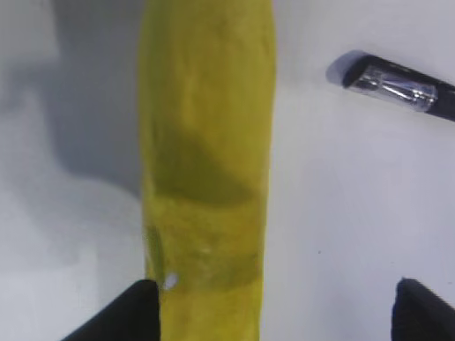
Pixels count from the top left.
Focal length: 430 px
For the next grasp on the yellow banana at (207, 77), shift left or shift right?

left

